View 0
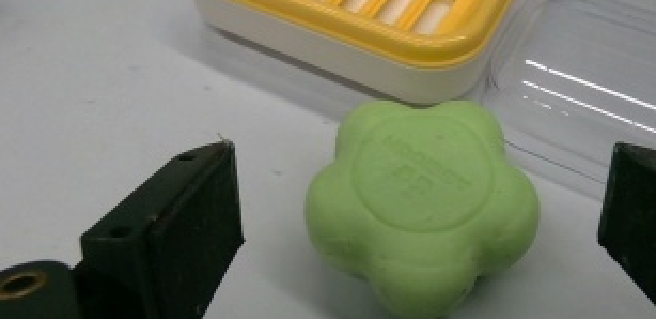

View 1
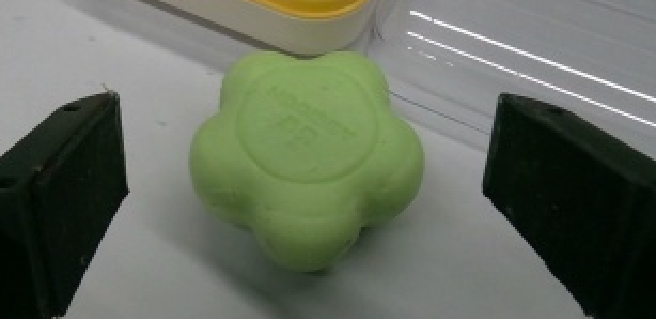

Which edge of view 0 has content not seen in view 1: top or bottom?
top
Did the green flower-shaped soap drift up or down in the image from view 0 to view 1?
up
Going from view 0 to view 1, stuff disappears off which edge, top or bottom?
top
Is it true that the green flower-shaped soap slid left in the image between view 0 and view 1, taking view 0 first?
yes
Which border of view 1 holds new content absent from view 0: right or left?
right
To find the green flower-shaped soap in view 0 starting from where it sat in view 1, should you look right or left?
right
